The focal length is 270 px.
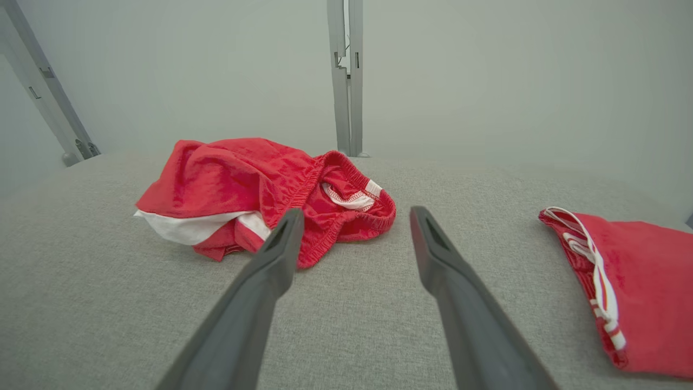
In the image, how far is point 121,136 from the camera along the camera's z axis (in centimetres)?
93.6

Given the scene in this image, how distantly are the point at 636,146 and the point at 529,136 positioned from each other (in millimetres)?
252

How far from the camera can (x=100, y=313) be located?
0.760 feet

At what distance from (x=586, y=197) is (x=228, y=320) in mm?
461

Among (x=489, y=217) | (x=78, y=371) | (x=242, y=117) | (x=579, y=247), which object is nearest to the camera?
(x=78, y=371)

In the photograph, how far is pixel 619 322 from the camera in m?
0.185

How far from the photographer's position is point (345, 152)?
79.4 cm

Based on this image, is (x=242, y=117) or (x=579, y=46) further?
(x=242, y=117)

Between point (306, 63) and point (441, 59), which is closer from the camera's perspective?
point (441, 59)

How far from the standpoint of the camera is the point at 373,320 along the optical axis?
218mm

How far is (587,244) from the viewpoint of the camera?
25.1 centimetres

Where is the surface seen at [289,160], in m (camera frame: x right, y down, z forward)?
(-0.069, -0.041, 0.329)

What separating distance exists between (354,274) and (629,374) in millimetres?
217

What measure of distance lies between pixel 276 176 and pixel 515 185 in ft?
1.085

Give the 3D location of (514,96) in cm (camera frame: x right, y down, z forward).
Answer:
(39.4, -22.9, 61.4)

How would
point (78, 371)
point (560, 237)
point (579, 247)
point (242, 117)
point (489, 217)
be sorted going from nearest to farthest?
point (78, 371)
point (579, 247)
point (560, 237)
point (489, 217)
point (242, 117)

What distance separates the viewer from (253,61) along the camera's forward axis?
69.8cm

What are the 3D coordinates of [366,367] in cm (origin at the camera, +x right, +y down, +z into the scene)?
(1.5, 12.6, 19.1)

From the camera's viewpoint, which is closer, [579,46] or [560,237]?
[560,237]

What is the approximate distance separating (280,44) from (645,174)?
0.979m

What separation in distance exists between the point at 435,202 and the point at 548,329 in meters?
0.174

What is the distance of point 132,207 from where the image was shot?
356 mm

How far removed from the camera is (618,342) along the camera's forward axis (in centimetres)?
17.0
